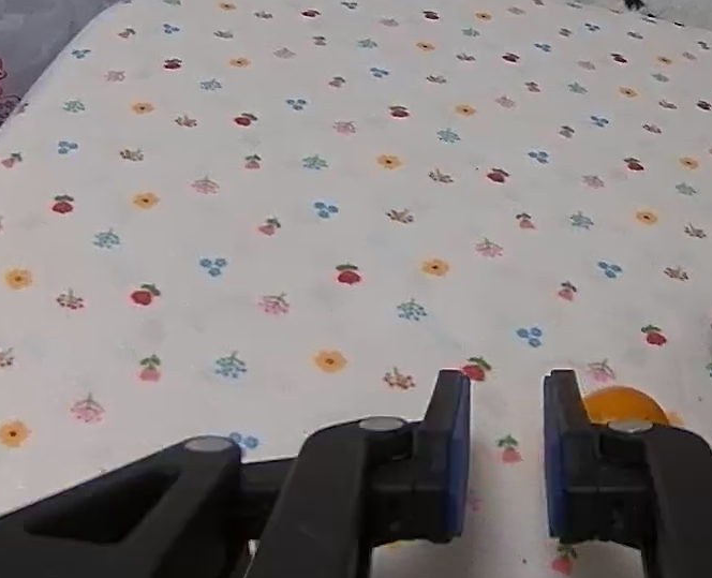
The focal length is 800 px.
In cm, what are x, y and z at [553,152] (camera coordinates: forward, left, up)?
(27.4, -7.0, 4.8)

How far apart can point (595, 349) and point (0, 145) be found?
0.19m

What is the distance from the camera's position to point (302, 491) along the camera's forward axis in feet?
0.30

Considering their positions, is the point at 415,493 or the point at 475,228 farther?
the point at 475,228

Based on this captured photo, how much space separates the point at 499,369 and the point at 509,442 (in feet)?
0.07

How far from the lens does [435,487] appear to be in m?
0.10

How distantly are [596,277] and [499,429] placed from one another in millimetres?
67

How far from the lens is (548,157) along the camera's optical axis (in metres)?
0.27

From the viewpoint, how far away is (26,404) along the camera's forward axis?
177 millimetres

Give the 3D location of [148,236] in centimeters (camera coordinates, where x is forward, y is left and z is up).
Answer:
(22.1, 5.9, 1.4)

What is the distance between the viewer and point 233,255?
0.722 feet

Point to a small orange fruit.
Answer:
(621,408)

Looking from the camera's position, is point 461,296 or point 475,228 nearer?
point 461,296

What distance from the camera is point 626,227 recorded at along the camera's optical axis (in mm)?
248

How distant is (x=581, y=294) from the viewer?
22.4 centimetres

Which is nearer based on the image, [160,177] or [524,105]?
[160,177]

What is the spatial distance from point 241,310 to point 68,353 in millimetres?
47

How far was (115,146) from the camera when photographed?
24.7 centimetres
